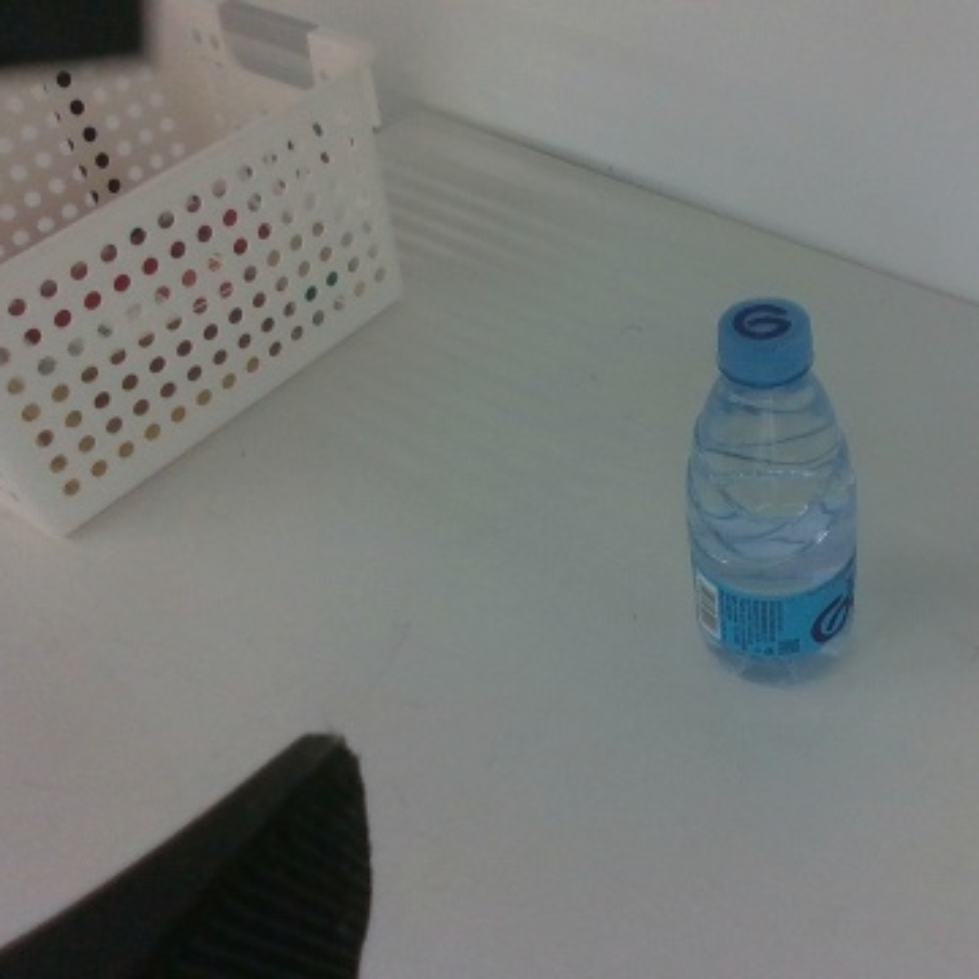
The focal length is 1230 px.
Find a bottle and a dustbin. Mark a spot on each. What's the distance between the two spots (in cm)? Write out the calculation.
Bottle: at (768, 504), depth ≈ 43.8 cm
Dustbin: at (93, 286), depth ≈ 53.3 cm
Difference across the image ≈ 29.8 cm
Depth difference = 53.3 − 43.8 = 9.5 cm
Total distance = √(difference across the image² + depth difference²) = √(29.8² + 9.5²) = 31.3 cm
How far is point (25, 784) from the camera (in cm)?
49.9
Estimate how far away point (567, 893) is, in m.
0.448
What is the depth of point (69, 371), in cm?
54.7
